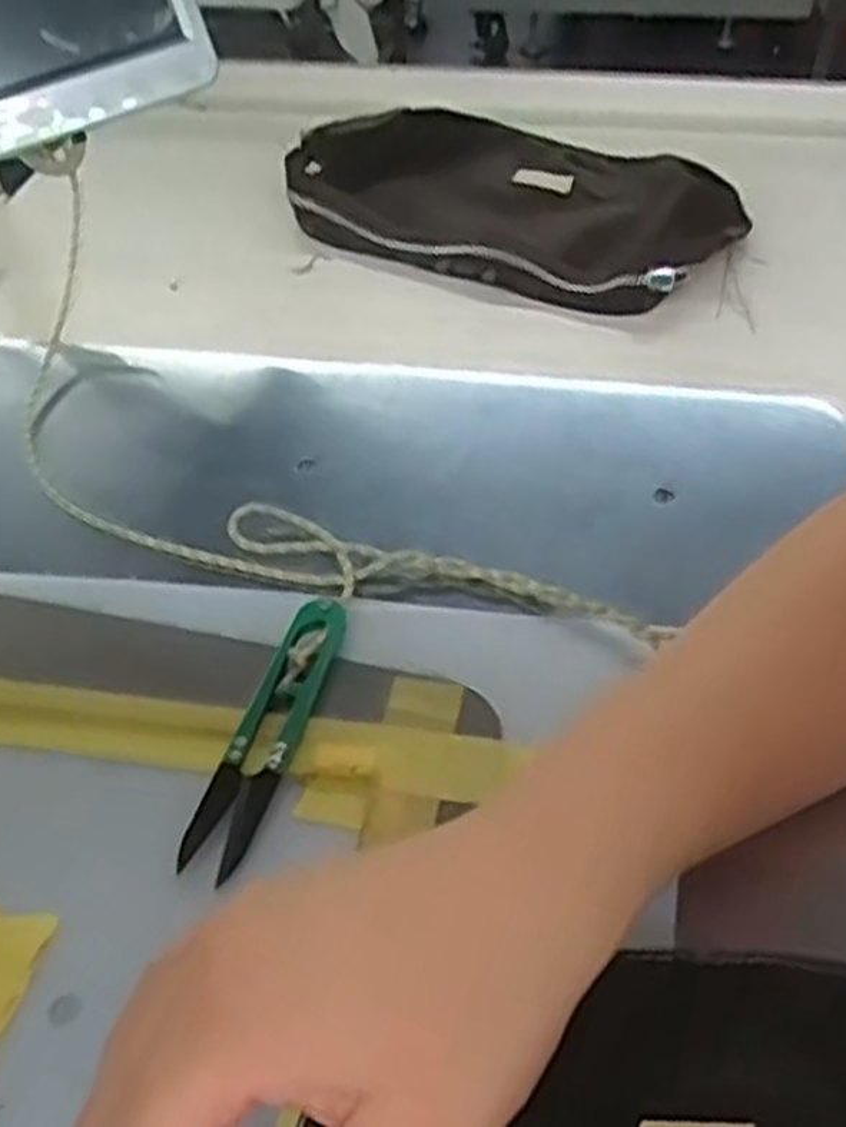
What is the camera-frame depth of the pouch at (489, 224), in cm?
63.5
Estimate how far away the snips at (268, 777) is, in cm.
36.6
